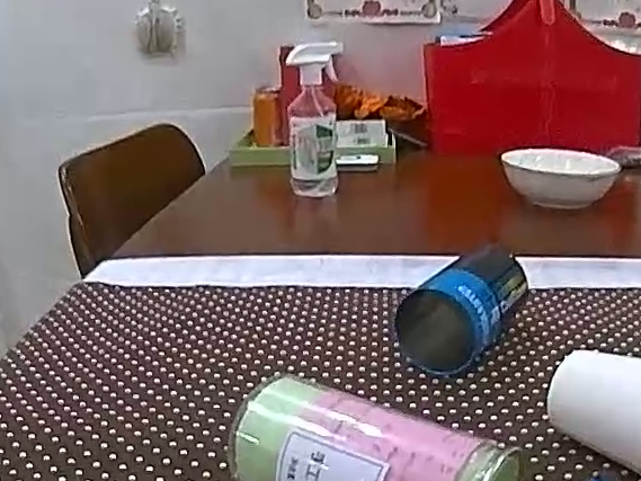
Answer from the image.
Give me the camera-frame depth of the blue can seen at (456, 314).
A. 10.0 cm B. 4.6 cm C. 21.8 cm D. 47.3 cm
D.

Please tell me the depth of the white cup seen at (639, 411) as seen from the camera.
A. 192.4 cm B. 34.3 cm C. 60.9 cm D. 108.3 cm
B.

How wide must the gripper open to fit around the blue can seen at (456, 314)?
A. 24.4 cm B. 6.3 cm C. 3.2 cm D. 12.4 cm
B.

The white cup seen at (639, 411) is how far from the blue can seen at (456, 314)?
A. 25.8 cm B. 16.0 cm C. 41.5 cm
B.

